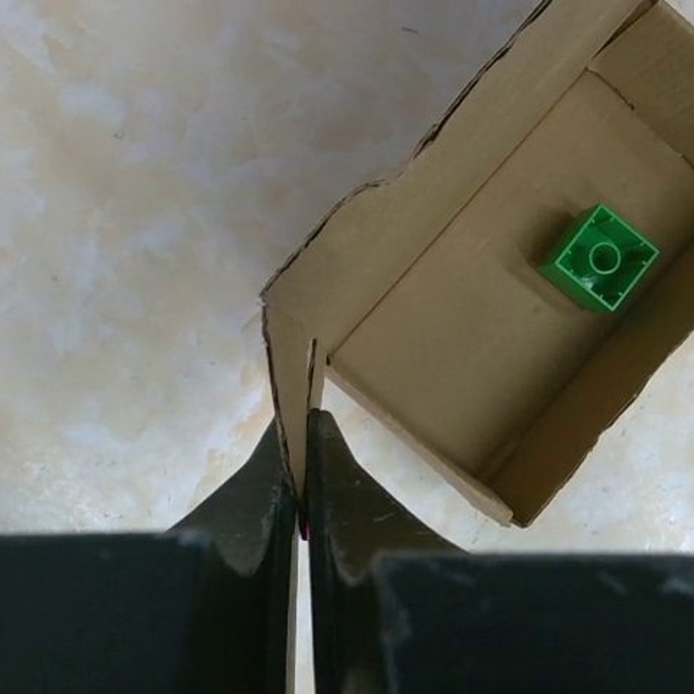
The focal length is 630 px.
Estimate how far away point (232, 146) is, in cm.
25.7
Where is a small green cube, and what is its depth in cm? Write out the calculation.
Location: (597, 260)
Opposite edges: (569, 296), (626, 225)
Size in the image = √((626 - 569)² + (296 - 225)²) = 91 px
Physical size ≈ 3.7 cm
Depth = focal length × physical size / size in the image = 630 × 3.7 / 91 = 25.6 cm
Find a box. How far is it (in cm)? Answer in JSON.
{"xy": [610, 116], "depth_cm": 27.4}
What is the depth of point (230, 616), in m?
0.04
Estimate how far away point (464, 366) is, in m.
0.28
